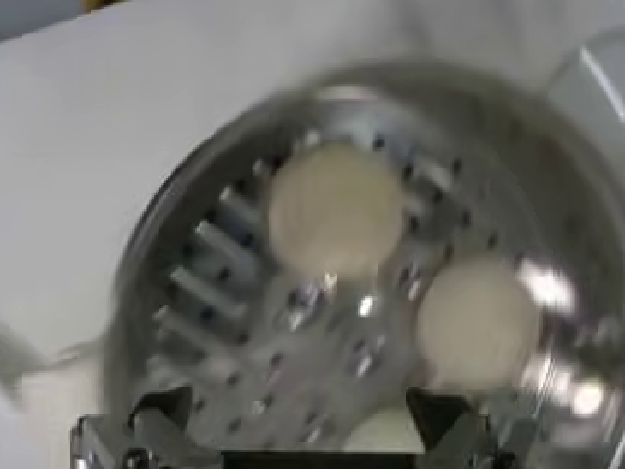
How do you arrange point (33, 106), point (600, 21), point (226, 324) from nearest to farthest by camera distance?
point (226, 324) → point (33, 106) → point (600, 21)

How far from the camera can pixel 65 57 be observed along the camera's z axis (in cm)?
41.2

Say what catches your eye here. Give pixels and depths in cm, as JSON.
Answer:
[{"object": "basket", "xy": [586, 291], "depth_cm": 35.1}]

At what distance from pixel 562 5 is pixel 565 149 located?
31.3 centimetres

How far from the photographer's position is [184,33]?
439mm

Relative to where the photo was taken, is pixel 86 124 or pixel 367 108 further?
pixel 86 124

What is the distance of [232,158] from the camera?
296 mm

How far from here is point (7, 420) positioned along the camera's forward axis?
385mm

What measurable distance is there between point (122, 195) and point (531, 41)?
0.390m

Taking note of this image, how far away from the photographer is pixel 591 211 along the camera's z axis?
1.052 ft

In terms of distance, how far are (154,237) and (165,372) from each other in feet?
0.247

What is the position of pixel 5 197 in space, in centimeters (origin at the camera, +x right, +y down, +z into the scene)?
(-22.7, -2.7, 40.1)

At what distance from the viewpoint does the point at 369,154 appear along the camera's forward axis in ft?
1.083

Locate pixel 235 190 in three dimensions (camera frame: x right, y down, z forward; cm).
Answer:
(-4.3, -2.4, 30.7)

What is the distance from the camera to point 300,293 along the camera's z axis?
322mm

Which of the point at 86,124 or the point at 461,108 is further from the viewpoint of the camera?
the point at 86,124

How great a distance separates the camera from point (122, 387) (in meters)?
0.274

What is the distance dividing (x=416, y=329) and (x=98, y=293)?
243 millimetres
